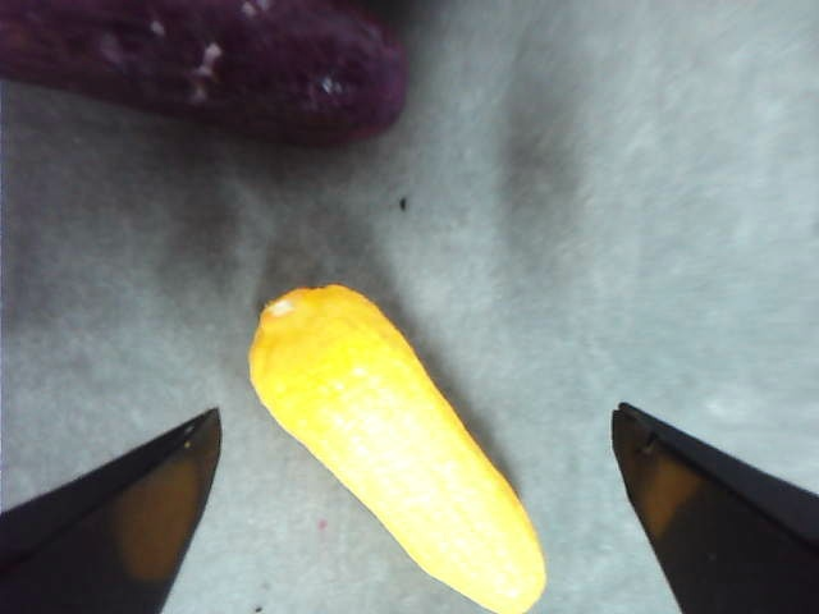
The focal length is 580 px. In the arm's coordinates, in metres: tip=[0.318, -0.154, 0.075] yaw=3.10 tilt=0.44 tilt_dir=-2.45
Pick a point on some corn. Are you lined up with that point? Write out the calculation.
Corn: pixel (390, 441)
Spot straight below the gripper: (389, 402)
Gap right in the image: about 0.000 m
Gap up in the image: about -0.011 m
Image right, in the arm's axes = (cos(yaw), sin(yaw)) = (cos(3.10), sin(3.10)) = (-0.999, 0.042)
Image up, in the arm's axes = (-sin(yaw), cos(yaw)) = (-0.042, -0.999)
Move = gap right * image right + gap up * image up = 0.000 * (-0.999, 0.042) + (-0.011) * (-0.042, -0.999) = (0.000, 0.011) m
Goal = tip + move = (0.318, -0.154) + (0.000, 0.011) = (0.318, -0.143) m
Distance to move = sqrt(0.000^2 + 0.011^2) = 0.011 m
Lined up (within 0.02 m)? 0.011 < 0.02, so yes
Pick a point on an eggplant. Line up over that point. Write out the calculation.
Eggplant: pixel (204, 63)
Spot straight below the gripper: (389, 402)
Gap right in the image: about -0.044 m
Gap up in the image: about 0.084 m
Image right, in the arm's axes = (cos(yaw), sin(yaw)) = (cos(3.10), sin(3.10)) = (-0.999, 0.042)
Image up, in the arm's axes = (-sin(yaw), cos(yaw)) = (-0.042, -0.999)
Move = gap right * image right + gap up * image up = -0.044 * (-0.999, 0.042) + 0.084 * (-0.042, -0.999) = (0.040, -0.086) m
Goal = tip + move = (0.318, -0.154) + (0.040, -0.086) = (0.358, -0.240) m
Distance to move = sqrt(0.040^2 + (-0.086)^2) = 0.095 m
Lined up to begin with (within 0.02 m)? 0.095 >= 0.02, so no
